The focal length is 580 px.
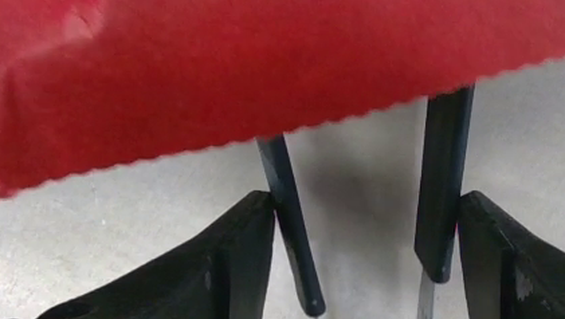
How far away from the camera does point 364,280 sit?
0.587ft

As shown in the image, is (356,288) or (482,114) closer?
(482,114)

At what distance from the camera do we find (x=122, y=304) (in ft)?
0.267

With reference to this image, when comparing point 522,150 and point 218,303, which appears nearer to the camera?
point 218,303

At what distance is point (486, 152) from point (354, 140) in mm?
39

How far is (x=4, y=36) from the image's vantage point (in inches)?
2.88

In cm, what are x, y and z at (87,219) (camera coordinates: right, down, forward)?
(-5.6, 1.7, 18.1)

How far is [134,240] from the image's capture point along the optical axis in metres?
0.182

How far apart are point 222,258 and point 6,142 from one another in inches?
1.57

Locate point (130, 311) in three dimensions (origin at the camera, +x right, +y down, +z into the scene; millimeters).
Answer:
(-19, 19, 78)

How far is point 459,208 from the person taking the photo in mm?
153

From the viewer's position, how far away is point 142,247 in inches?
7.18

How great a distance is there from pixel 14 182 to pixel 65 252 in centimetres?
11.6

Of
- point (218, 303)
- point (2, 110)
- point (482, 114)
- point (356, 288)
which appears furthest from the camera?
point (356, 288)

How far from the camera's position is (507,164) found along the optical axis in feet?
0.535

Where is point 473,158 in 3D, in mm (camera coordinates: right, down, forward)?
(56, 0, 164)

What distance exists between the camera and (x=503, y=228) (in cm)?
10.8

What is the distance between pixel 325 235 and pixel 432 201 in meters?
0.036

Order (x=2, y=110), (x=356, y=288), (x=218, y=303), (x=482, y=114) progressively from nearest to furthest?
(x=2, y=110) → (x=218, y=303) → (x=482, y=114) → (x=356, y=288)

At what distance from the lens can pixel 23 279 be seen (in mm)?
190

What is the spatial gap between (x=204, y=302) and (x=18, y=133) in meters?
0.036

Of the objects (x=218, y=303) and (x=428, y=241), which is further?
(x=428, y=241)

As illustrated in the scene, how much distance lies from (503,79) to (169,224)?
106mm
